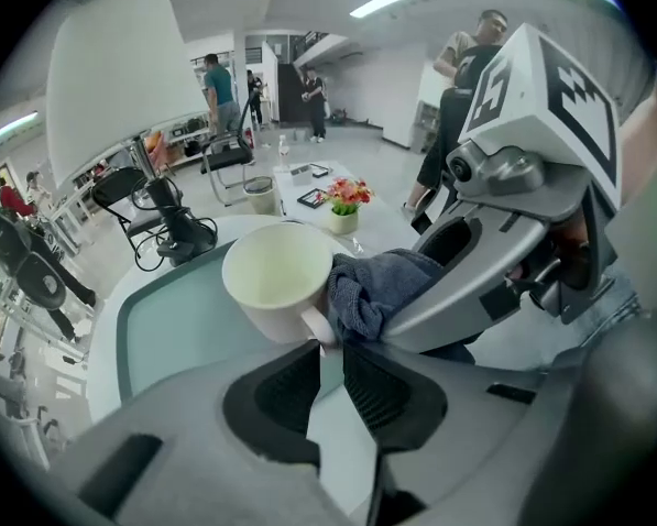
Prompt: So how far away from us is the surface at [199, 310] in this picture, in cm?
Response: About 17.9 cm from the camera.

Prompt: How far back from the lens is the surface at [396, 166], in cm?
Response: It's roughly 254.6 cm from the lens.

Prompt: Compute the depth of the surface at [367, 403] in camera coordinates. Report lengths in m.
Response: The depth is 0.076 m.

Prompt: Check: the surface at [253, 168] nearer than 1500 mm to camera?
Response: No.

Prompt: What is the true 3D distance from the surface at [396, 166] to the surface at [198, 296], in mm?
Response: About 3233 mm apart.

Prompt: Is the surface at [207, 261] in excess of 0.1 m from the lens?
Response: Yes.

